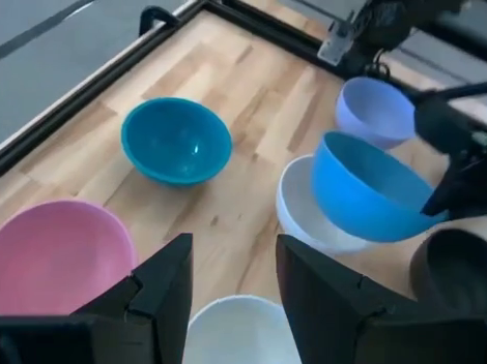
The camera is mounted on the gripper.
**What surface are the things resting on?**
They are resting on a light wooden tabletop.

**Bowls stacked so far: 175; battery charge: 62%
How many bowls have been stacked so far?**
175 bowls

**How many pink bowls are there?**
There is one pink bowl.

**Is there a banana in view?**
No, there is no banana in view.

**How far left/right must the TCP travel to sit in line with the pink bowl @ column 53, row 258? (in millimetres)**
left 195 mm

